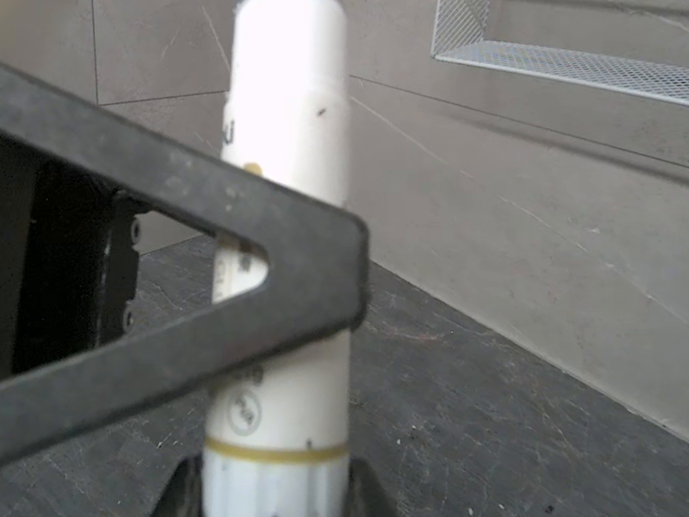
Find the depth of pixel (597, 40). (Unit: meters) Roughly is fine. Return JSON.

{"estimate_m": 0.52}

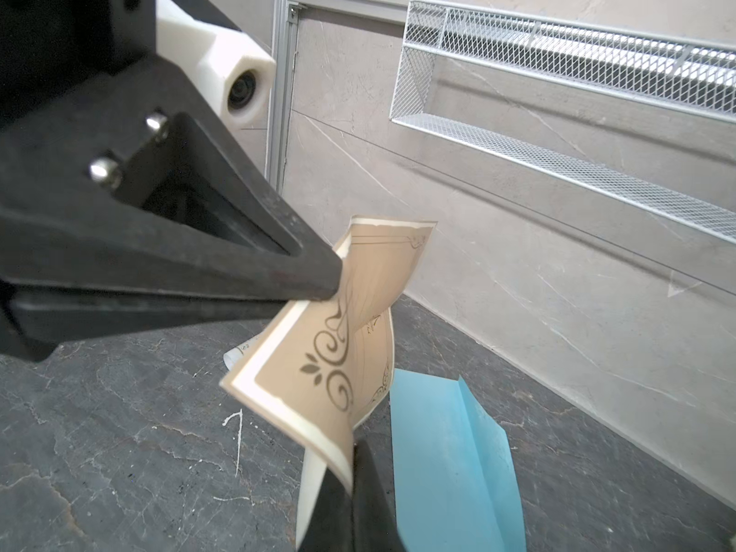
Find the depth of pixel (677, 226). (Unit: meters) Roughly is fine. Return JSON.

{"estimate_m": 0.40}

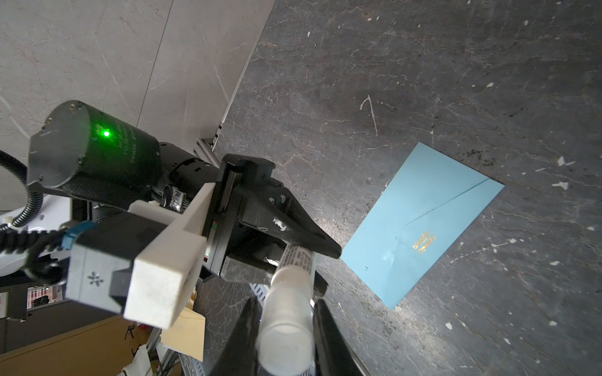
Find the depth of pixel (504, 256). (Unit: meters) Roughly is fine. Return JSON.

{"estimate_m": 0.26}

